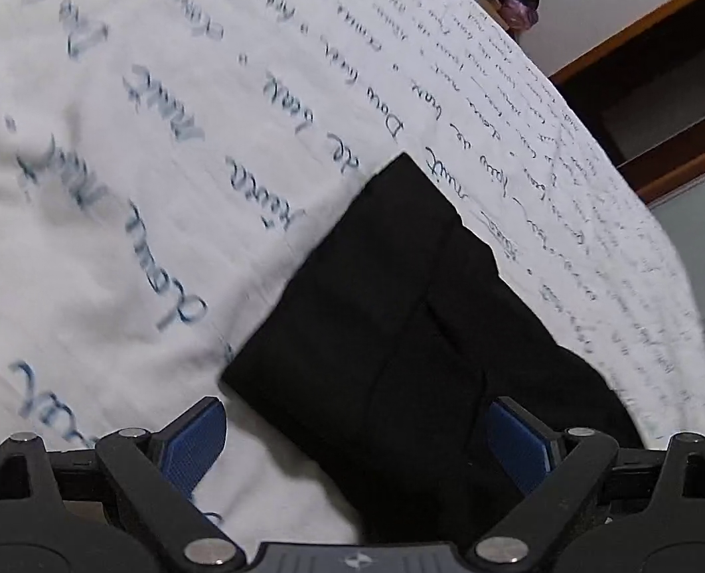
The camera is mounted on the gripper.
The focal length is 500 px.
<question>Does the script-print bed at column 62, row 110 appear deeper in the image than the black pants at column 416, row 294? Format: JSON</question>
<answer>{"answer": false}</answer>
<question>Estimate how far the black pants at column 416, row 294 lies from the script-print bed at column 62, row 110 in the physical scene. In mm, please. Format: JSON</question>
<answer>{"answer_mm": 173}</answer>
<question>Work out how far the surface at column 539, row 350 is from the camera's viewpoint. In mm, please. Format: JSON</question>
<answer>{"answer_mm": 280}</answer>
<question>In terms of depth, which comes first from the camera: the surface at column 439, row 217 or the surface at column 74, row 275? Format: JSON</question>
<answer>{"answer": "surface at column 74, row 275"}</answer>
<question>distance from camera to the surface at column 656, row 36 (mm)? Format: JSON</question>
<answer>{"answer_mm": 2432}</answer>
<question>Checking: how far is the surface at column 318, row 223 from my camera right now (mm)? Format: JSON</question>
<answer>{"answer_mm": 228}</answer>
